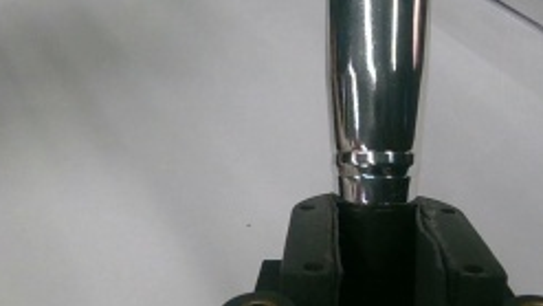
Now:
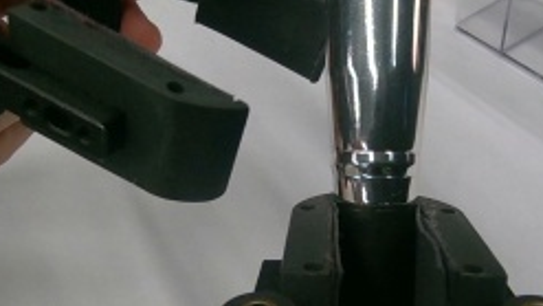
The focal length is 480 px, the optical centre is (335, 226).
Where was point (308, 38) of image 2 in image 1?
moved
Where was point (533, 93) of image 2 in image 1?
[470, 7]
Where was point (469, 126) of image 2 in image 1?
hidden
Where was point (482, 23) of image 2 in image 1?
out of view
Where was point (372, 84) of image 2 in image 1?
moved
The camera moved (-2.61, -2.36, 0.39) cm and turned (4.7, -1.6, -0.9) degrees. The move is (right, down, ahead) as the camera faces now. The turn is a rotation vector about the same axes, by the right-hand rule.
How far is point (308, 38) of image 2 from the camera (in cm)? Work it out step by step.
Match in image 1: it moved, so can't triangulate
Depth by eye ≈ 13.5 cm
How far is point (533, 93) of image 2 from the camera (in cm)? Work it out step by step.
Match in image 1: (470, 7)
Lens distortion: small
Corrected for the turn = (470, 7) rotated by (-4.7, 1.6, 0.9) degrees = (483, 54)
Disparity in x = 483 - 533 = -50 px
Pixels from centre = 483 - 335 = 148 px
Depth = (focal length * move right - pixels from centre * move ahead) / disparity = (480 * (-2.61) - 148 * 0.39) / (-50) = (-1252.8 - 57.72) / (-50) = -1310.52 / (-50) = 26.2 cm
